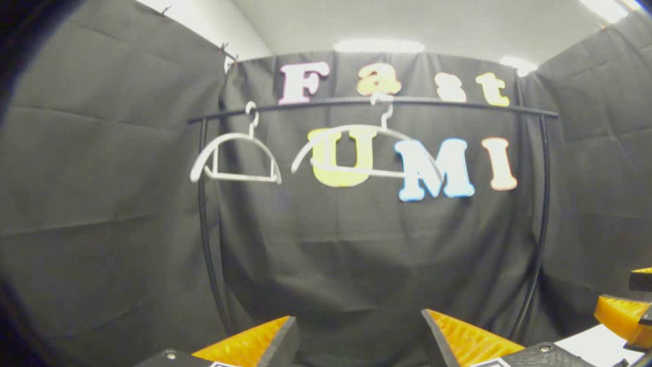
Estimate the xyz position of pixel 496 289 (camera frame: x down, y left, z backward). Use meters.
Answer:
(0.599, -0.834, -0.884)

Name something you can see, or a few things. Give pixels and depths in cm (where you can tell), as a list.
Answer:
- cloth wall (90, 204)
- black garment rail (374, 103): 50.1 cm

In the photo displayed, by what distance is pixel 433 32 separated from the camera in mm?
2055

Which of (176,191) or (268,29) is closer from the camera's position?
(176,191)

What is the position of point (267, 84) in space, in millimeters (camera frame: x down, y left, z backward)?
(-655, 352, -1303)

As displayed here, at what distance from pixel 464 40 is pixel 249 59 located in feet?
7.607

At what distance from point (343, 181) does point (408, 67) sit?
0.848 metres

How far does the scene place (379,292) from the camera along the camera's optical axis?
964mm

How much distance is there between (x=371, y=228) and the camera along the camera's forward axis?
102.0 cm

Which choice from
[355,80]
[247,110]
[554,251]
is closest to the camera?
[247,110]

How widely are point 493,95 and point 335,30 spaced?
2.215 meters

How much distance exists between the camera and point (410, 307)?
3.062 ft

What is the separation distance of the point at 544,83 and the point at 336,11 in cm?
216.6

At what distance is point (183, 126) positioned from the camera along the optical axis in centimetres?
102.5

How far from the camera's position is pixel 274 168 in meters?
0.723

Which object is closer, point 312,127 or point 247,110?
point 247,110

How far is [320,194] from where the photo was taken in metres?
1.096

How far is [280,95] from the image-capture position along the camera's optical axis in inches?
50.34
